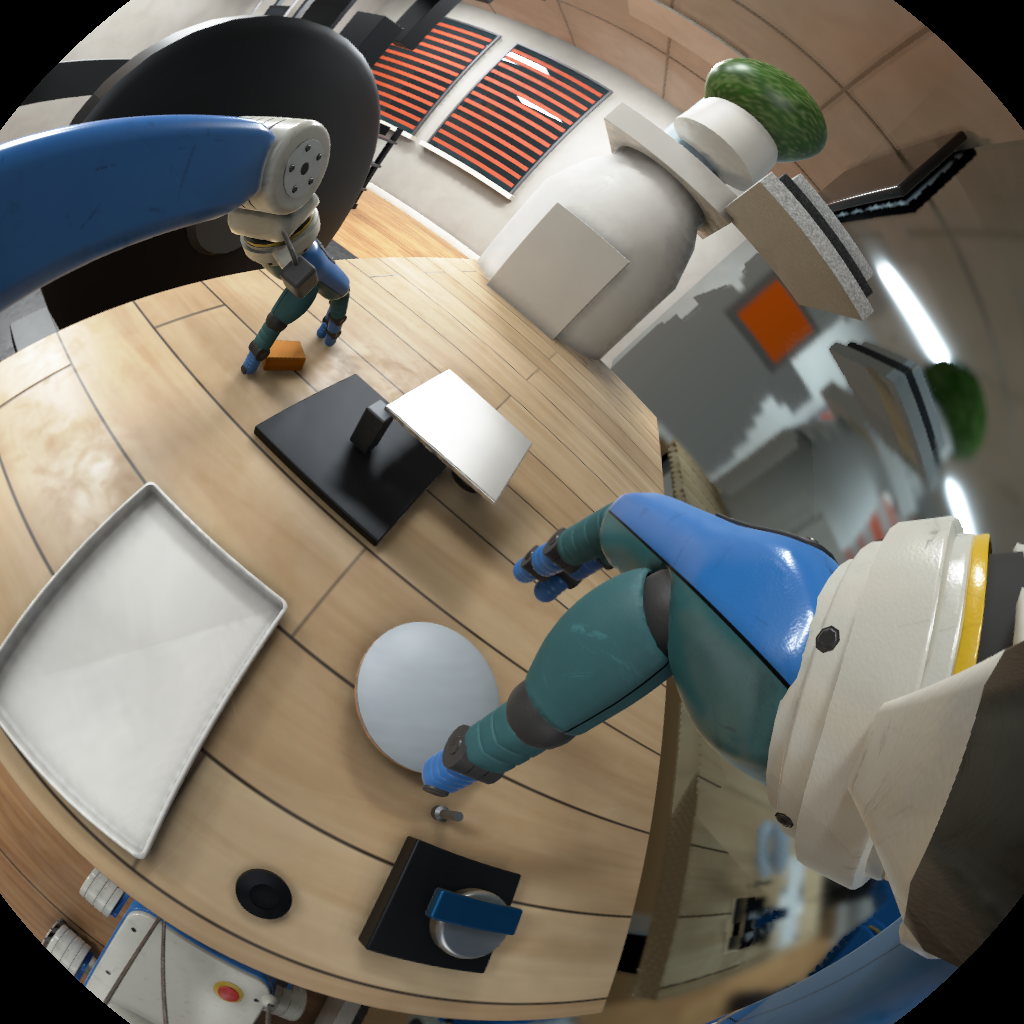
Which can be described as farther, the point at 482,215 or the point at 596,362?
the point at 482,215

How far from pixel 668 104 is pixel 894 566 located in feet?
16.424

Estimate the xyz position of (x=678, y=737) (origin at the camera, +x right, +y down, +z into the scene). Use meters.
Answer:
(0.222, 0.301, 0.420)

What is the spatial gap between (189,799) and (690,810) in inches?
18.70

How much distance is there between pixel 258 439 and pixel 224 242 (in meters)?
0.664

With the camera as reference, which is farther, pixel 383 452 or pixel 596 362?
pixel 596 362

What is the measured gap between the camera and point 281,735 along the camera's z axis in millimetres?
179

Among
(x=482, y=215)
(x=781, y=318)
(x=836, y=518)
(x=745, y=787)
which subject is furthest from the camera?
(x=482, y=215)

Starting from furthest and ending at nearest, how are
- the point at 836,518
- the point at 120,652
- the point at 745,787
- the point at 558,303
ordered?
1. the point at 558,303
2. the point at 836,518
3. the point at 745,787
4. the point at 120,652

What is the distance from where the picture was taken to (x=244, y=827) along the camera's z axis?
128 mm

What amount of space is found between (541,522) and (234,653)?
361 mm

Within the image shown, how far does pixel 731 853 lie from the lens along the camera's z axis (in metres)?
0.236

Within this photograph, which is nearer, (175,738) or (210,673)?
(175,738)

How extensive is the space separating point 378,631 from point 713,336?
6.101 ft

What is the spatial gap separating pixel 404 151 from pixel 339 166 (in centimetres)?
448.3

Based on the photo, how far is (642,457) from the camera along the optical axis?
2.878ft

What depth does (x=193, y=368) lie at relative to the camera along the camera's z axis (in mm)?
257

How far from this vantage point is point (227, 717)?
162 mm

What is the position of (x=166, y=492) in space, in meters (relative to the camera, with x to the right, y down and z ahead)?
(-0.251, -0.014, 0.200)

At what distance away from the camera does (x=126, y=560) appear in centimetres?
15.8

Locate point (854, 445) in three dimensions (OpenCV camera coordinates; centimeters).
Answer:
(57.6, -11.2, 46.0)

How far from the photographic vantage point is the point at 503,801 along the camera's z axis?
0.240 m

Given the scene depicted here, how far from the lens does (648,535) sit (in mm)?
97
